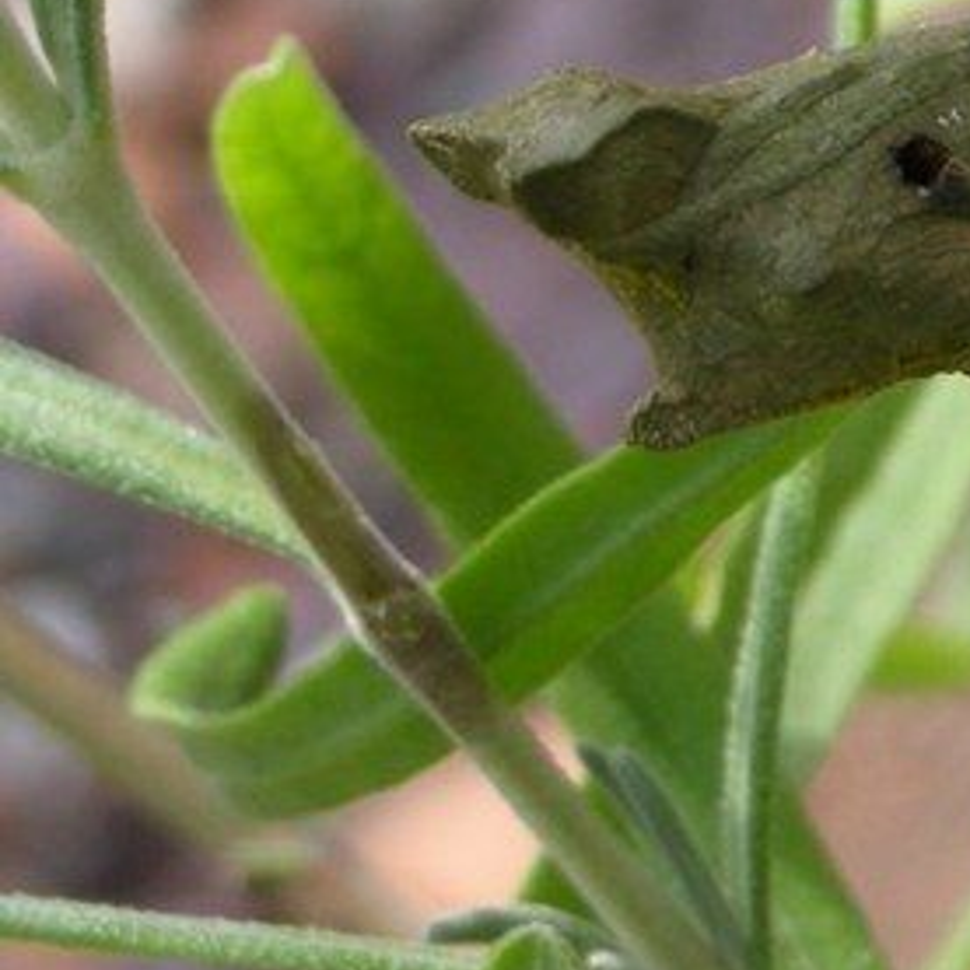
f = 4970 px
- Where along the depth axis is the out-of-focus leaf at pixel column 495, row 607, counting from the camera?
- 4.7 inches.
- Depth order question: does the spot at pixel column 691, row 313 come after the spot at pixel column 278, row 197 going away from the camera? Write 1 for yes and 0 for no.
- 0
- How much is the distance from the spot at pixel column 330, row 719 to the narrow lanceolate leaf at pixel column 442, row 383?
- 0.5 inches.
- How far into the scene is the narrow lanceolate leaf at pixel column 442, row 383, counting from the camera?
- 5.2 inches.
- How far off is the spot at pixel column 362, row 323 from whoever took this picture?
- 5.2 inches.
